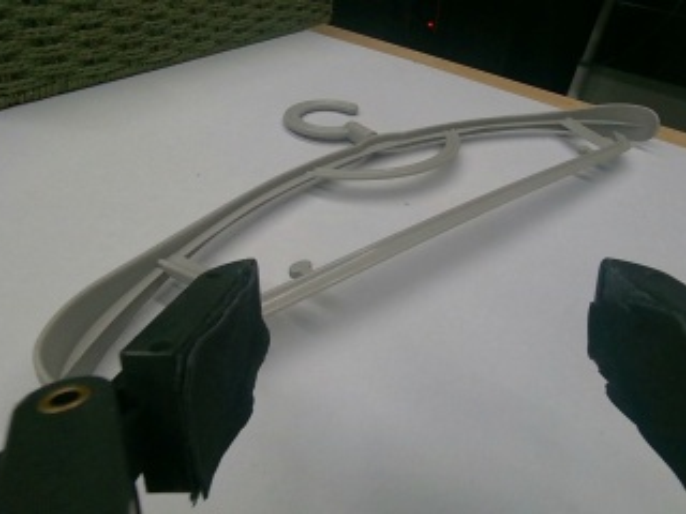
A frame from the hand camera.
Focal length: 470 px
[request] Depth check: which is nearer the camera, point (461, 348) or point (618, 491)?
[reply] point (618, 491)
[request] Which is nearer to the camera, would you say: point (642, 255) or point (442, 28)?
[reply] point (642, 255)
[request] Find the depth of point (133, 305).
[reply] 190 millimetres
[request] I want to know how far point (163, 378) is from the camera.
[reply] 66 millimetres
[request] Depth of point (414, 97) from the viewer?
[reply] 395 millimetres
